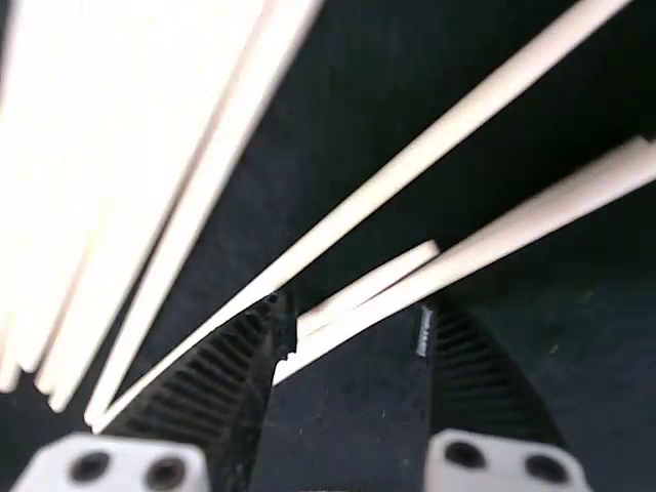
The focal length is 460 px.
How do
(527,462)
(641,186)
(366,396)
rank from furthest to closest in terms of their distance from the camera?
(366,396), (641,186), (527,462)

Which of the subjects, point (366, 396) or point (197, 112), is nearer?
point (197, 112)

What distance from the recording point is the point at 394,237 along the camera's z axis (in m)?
0.112

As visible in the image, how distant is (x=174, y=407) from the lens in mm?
89

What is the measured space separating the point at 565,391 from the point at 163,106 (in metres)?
0.141

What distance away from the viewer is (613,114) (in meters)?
0.091

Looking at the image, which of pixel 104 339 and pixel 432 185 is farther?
pixel 104 339

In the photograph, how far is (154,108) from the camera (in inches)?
3.65

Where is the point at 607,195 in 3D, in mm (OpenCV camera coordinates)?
(62, -10, 102)

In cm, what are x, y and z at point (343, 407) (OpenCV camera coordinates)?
(0.7, 5.7, 15.6)

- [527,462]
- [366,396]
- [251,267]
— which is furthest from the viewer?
[366,396]

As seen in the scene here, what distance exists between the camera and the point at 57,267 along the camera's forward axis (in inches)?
4.74

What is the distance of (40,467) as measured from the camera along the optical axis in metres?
0.073

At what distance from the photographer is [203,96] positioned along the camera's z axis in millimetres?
91

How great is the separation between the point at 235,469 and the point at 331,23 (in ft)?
0.277

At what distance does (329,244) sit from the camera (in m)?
0.114

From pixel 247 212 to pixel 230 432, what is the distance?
4.9 centimetres

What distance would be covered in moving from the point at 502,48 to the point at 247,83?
0.047 meters

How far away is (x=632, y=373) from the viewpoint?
140 millimetres

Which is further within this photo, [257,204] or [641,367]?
[641,367]

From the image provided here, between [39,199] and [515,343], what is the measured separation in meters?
0.129

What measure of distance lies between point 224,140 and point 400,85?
3.7 centimetres

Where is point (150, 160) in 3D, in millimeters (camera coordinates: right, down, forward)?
(-37, -17, 100)
